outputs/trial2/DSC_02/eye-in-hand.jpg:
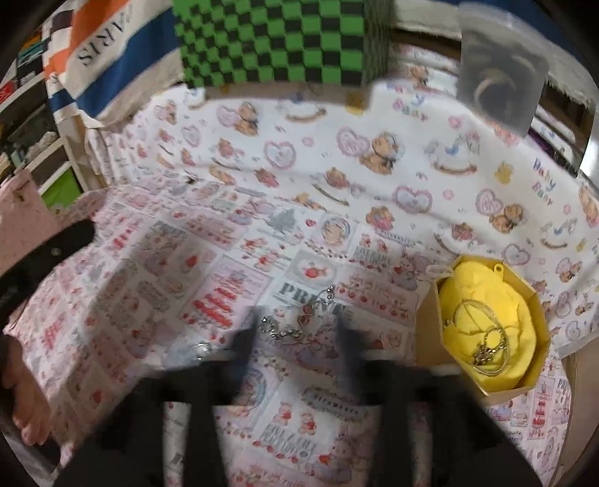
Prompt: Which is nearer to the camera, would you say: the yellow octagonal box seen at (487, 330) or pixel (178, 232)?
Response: The yellow octagonal box seen at (487, 330)

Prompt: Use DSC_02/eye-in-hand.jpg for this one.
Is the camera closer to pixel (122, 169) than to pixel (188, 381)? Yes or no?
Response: No

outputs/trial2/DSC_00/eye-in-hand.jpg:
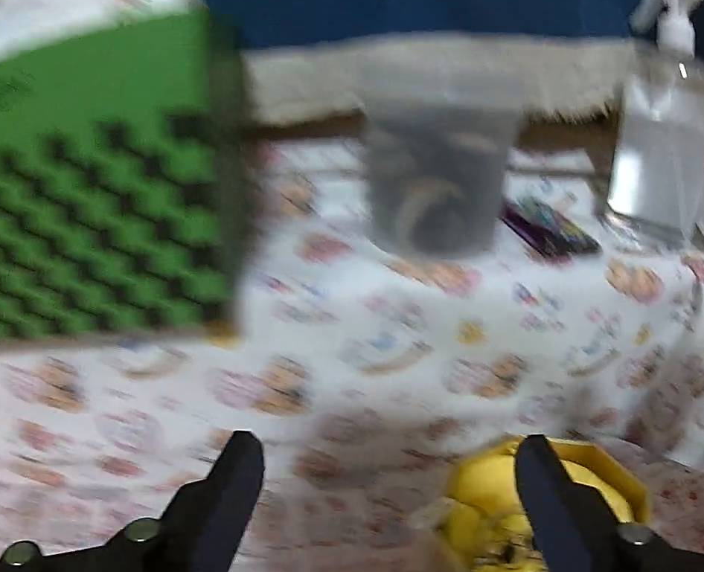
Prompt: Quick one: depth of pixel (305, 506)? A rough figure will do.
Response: 26 cm

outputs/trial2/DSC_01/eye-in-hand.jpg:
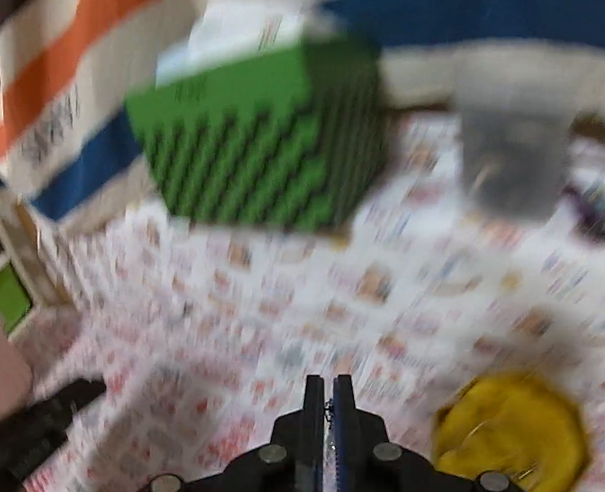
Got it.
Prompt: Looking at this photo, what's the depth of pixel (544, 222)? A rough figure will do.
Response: 20 cm

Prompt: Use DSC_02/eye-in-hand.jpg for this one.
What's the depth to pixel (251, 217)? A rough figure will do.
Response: 24 cm

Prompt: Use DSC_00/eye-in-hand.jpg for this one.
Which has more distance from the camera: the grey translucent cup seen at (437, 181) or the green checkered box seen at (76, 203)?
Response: The grey translucent cup

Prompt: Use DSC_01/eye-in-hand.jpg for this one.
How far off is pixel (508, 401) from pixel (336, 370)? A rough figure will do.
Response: 16 cm

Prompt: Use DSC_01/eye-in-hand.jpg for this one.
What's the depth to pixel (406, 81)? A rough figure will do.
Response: 27 cm

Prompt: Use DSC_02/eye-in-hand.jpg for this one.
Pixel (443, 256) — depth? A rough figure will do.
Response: 20 cm

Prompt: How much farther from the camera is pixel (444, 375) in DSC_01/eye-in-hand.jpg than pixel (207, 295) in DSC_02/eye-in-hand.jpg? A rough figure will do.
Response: 9 cm

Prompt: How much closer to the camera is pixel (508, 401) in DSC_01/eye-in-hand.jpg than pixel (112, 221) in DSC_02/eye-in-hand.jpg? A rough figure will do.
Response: 5 cm

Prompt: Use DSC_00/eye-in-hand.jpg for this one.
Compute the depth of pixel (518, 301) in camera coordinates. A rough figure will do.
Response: 24 cm

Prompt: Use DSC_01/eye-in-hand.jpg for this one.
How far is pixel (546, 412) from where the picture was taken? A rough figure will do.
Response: 19 cm

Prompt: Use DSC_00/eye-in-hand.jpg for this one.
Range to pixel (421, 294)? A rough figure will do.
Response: 23 cm

